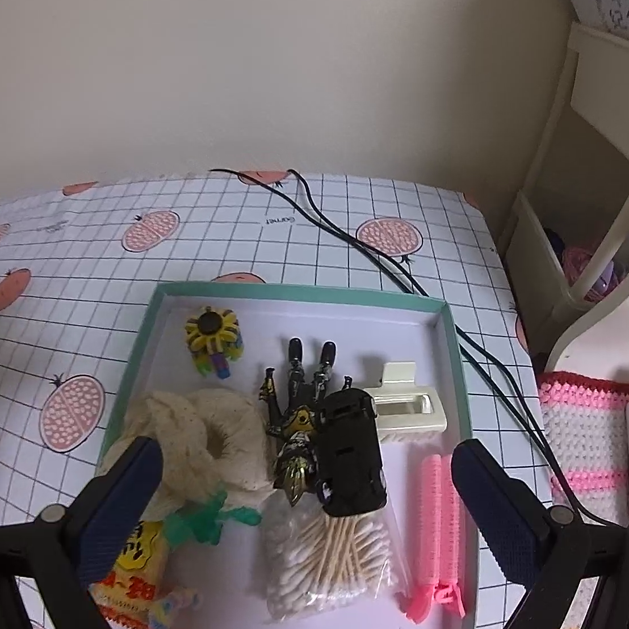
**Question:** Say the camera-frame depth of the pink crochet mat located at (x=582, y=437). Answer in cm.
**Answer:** 22.5 centimeters

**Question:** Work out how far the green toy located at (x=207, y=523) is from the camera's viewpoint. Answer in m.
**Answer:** 0.164 meters

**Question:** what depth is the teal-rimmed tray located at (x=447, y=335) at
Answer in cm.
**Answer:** 24.9 centimeters

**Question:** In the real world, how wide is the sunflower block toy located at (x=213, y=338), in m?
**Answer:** 0.035 meters

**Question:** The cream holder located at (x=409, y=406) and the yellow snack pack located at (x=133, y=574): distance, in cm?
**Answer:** 19.3 centimeters

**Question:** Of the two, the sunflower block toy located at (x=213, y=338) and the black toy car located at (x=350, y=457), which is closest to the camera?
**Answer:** The black toy car

